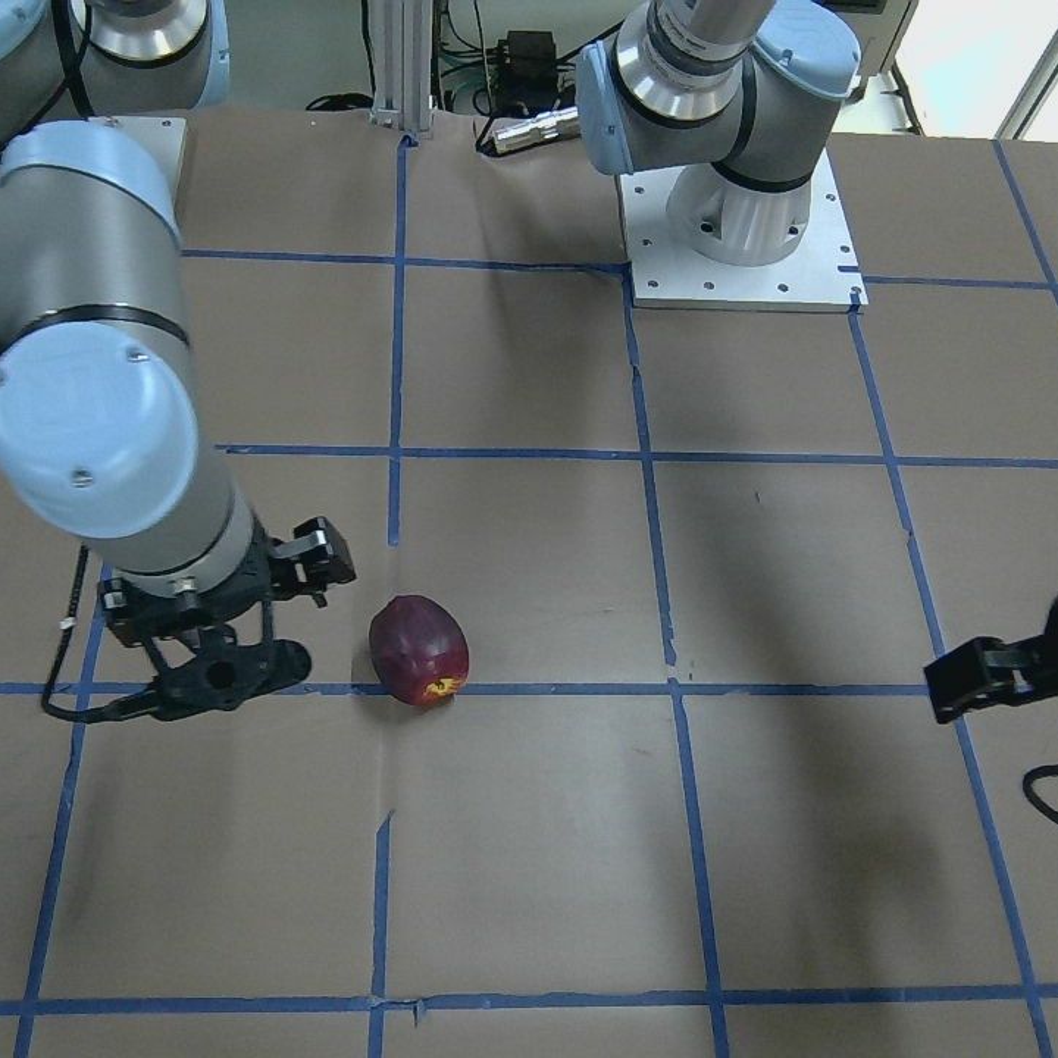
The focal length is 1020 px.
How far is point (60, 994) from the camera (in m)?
0.726
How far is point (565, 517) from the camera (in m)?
0.944
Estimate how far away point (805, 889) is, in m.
0.790
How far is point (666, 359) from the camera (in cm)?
104.1
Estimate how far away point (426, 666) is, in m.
0.794
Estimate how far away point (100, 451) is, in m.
0.389
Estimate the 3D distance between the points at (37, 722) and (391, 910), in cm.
32.3
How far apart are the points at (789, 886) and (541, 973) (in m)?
0.205
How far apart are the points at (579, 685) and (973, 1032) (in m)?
0.380
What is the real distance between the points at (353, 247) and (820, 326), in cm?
50.3
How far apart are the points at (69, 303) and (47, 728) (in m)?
0.495
